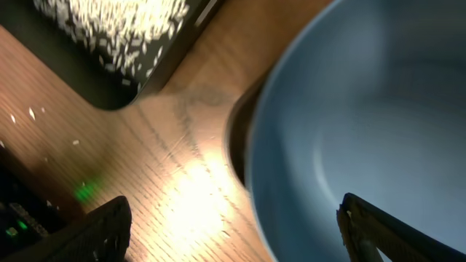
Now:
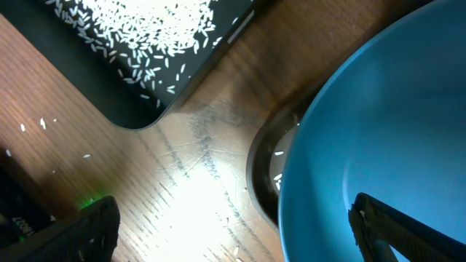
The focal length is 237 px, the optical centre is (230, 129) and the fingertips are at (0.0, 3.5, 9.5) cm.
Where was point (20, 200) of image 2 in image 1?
[16, 187]
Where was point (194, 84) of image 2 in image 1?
[170, 66]
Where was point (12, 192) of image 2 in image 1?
[9, 181]
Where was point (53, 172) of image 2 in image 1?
[45, 160]
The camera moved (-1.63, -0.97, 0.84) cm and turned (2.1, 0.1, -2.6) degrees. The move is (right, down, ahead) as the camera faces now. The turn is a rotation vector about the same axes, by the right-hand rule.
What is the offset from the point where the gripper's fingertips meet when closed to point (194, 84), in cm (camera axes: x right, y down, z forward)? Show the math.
Same point in image 1: (170, 66)
Lens distortion: small
With the camera's turn undone = (170, 66) rotated by (-2.1, -0.1, 2.6) degrees = (173, 73)
Disparity in x = 173 - 194 = -21 px
Pixels from centre = 173 - 230 = -57 px
Depth = (focal length * move right - pixels from centre * move ahead) / disparity = (237 * (-1.63) - (-57) * 0.84) / (-21) = (-386.31 - (-47.88)) / (-21) = -338.43 / (-21) = 16.1 cm
Right of the camera = (x - centre x) * depth / focal length = (194 - 230) * 16.1 / 237 = -2.4 cm
Down from the camera = (y - centre y) * depth / focal length = (84 - 129) * 16.1 / 237 = -3.1 cm
From the fingertips = (right, down, depth) - fingertips = (-2.4, -3.1, 16.1) - (0.0, 3.5, 9.5) = (-2.4, -6.6, 6.6) cm
Between the fingers? no
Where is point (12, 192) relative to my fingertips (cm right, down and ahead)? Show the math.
Same point in image 1: (9, 181)
Lens distortion: small, but there's too little parallax to triangulate reliably
Depth ~ 21.0 cm
Right of the camera ~ -19.6 cm
Down from the camera ~ 5.6 cm
From the fingertips = (right, down, depth) - fingertips = (-19.6, 5.6, 21.0) - (0.0, 3.5, 9.5) = (-19.6, 2.1, 11.5) cm
Between the fingers? no
